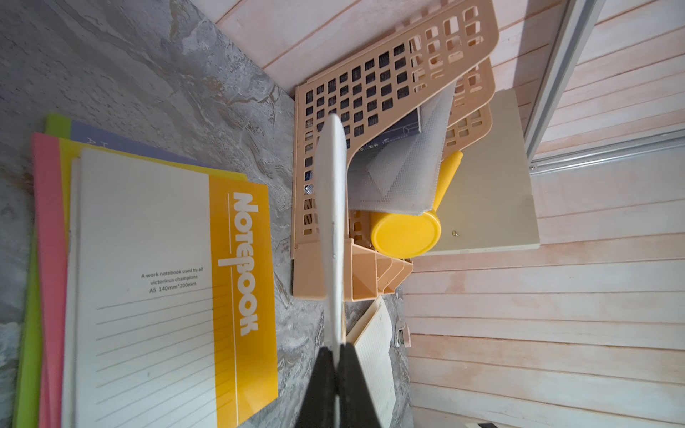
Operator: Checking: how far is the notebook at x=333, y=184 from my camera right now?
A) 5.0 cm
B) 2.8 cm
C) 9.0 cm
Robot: C
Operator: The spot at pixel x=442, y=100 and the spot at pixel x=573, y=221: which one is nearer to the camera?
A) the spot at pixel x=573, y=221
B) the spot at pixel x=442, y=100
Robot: B
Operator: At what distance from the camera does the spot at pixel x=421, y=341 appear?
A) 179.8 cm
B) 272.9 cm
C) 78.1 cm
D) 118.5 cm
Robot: C
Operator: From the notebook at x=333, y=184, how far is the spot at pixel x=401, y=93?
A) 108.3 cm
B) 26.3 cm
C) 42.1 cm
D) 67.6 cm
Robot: B
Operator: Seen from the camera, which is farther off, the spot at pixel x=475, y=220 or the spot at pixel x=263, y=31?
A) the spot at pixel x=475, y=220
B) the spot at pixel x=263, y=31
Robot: A
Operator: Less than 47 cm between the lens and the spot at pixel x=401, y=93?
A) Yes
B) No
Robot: A
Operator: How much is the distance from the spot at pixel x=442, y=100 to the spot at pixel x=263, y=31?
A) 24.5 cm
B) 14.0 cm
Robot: A
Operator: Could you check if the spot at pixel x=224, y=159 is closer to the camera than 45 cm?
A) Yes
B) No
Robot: A
